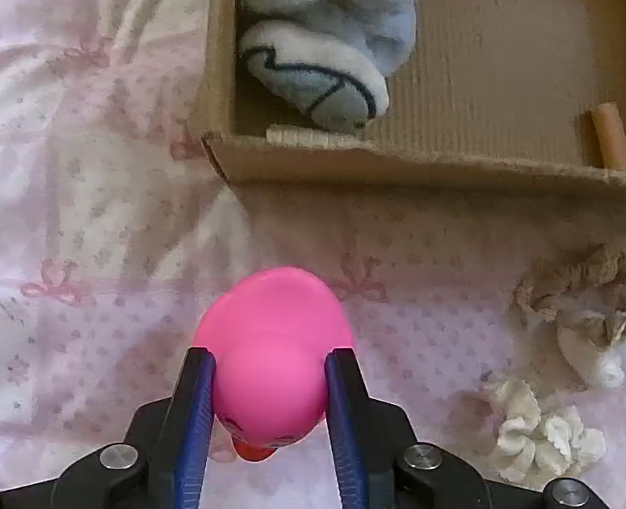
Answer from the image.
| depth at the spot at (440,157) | 5 in |
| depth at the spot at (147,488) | 3 in |
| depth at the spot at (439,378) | 8 in |
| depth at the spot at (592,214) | 9 in |
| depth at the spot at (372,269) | 8 in |
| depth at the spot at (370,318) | 8 in |
